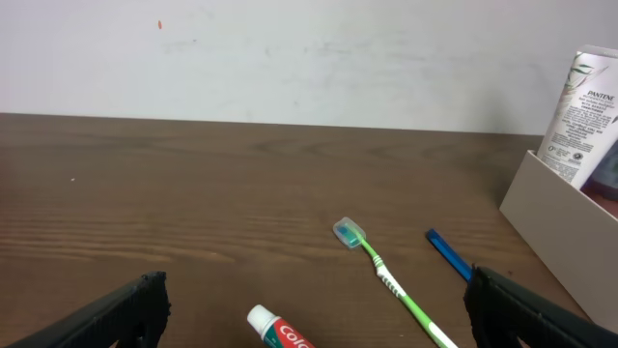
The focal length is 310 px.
Prompt: Give the depth of the spot at (324, 281) relative to the camera. Tell me briefly.
Response: Roughly 30.1cm.

Prompt: Can you tell me which is farther away, the spot at (203, 332) or the spot at (494, 167)? Tell me briefly.
Response: The spot at (494, 167).

Prompt: What's the range from the camera to the spot at (164, 185)? Tell me briefly.
Response: It's about 41.5cm away.

Prompt: Is the spot at (451, 111) nearer the camera than the spot at (231, 283), or is it the reverse? Tell me briefly.
Response: The spot at (231, 283) sits closer.

Prompt: How far off is the spot at (168, 128) from whoever took this picture? Tell me briefly.
Response: That's 56.0cm.

